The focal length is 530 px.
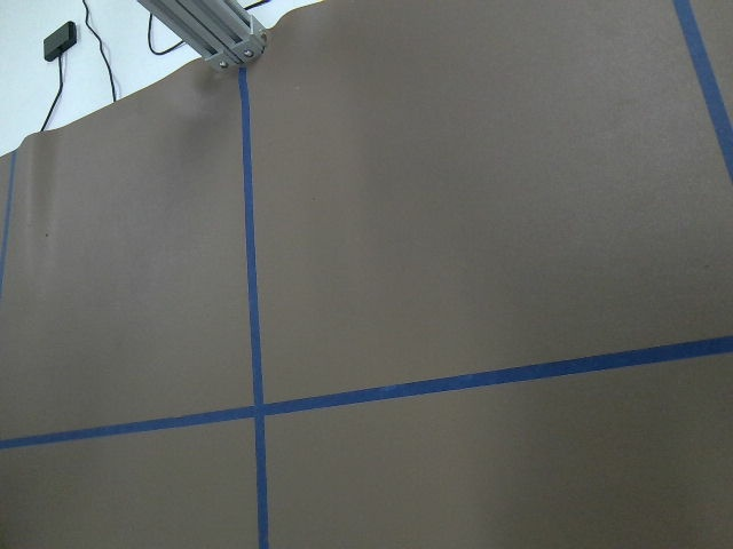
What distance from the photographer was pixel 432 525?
0.38 m

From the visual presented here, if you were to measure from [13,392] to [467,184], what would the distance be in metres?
0.57

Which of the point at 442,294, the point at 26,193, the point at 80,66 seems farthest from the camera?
the point at 80,66

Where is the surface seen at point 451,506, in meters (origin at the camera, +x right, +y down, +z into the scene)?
(0.061, 0.169, 0.381)

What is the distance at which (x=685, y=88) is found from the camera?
37.9 centimetres

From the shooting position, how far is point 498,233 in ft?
1.35

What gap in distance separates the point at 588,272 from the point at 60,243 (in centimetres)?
59.8

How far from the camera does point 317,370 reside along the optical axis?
45.3cm

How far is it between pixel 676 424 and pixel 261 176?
1.342ft

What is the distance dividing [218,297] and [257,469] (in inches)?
6.55

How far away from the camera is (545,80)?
1.396 ft

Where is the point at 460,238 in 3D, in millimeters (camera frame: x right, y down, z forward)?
(76, -28, 426)

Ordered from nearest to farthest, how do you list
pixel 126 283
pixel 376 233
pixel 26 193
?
pixel 376 233, pixel 126 283, pixel 26 193

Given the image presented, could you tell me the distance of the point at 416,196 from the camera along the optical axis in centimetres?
45.2

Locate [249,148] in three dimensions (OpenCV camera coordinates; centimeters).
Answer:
(-12.2, -12.9, 54.7)

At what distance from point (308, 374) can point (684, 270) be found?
0.30 metres

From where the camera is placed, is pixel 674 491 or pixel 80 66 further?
pixel 80 66

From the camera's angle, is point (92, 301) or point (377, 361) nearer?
point (377, 361)

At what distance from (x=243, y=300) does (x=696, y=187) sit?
0.38 m

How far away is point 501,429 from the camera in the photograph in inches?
14.91

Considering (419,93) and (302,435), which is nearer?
(302,435)

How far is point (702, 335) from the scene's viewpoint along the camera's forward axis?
34.0 cm

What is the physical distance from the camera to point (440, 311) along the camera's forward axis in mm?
419
